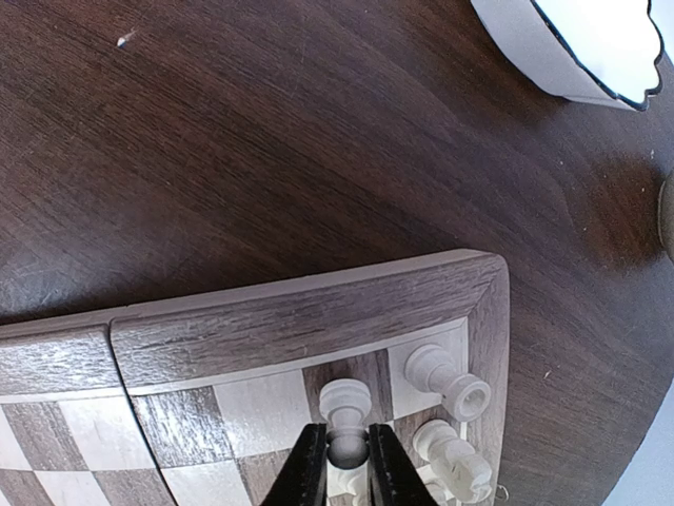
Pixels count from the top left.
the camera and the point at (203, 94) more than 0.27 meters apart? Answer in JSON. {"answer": false}
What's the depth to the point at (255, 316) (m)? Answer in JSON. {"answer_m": 0.104}
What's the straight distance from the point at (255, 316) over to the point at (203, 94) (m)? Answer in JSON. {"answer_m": 0.081}
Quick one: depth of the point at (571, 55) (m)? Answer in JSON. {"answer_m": 0.107}
